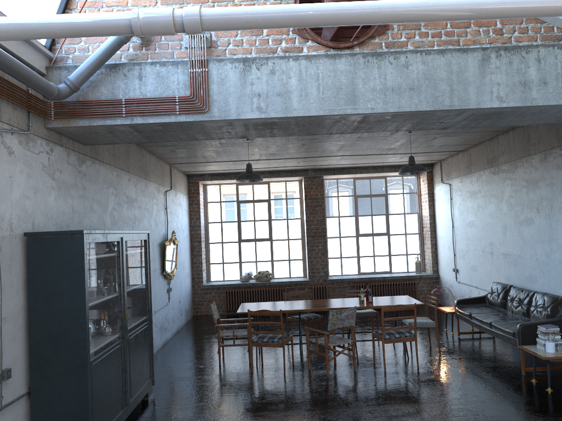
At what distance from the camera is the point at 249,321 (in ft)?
25.2

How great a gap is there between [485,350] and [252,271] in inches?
281

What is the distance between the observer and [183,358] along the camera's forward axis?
8764mm

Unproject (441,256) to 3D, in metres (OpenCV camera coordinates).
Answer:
(4.34, 1.24, 13.15)

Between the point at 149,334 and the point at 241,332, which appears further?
the point at 241,332

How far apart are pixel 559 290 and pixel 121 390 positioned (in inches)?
259

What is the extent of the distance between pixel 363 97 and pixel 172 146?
192 inches

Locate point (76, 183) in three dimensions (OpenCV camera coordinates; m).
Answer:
(-2.51, -0.33, 5.97)

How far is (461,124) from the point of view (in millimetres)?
6049

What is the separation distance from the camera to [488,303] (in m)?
9.41

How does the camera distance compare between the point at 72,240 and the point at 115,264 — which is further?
the point at 115,264

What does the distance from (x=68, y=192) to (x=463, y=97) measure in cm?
461

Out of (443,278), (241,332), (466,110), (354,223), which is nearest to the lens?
(466,110)

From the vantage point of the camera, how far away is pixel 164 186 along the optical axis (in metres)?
10.7

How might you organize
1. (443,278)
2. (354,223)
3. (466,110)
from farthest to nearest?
(354,223), (443,278), (466,110)

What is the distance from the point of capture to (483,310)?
8.80 meters

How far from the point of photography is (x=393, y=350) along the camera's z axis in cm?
865

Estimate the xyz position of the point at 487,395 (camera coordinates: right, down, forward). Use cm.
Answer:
(261, 234, 615)

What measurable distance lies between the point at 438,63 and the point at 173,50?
9.51ft

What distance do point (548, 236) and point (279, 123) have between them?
16.9 ft

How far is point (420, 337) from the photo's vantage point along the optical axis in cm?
949

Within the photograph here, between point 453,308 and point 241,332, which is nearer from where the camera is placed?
point 241,332

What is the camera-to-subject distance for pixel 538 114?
5.72 metres
